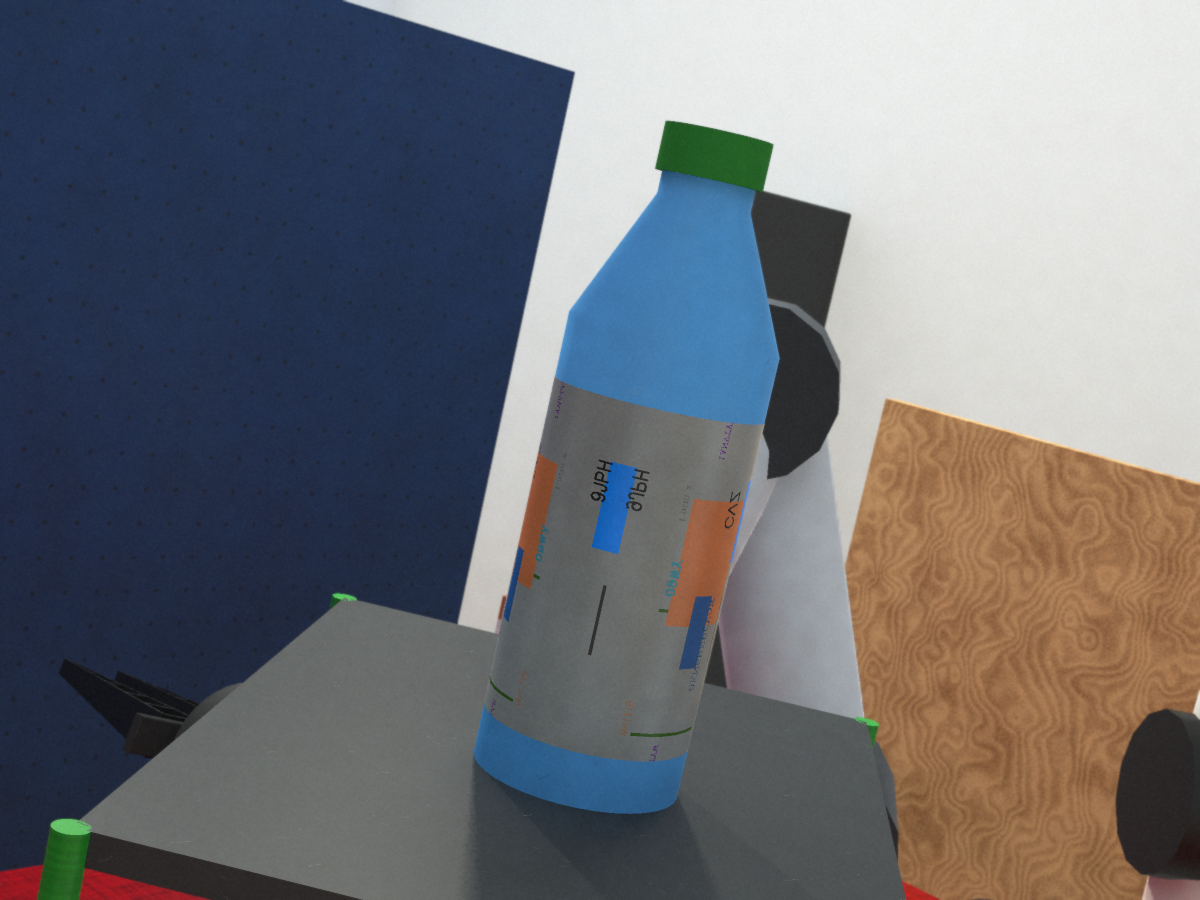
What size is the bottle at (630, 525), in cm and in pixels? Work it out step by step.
Physical size: about 18.3 cm
Edge pixels: (567, 805), (720, 130)
Apparent size = sqrt((720 - 567)^2 + (805 - 130)^2) = 692 px
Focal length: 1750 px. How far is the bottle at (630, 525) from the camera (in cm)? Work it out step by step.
Depth = focal length * physical size / apparent size = 1750 * 18.3 / 692 = 46.3 cm
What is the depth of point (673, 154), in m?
0.463
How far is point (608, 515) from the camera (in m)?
0.457
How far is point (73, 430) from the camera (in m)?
1.318
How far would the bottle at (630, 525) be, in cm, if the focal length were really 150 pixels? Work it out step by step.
Depth = focal length * physical size / apparent size = 150 * 18.3 / 692 = 4.0 cm
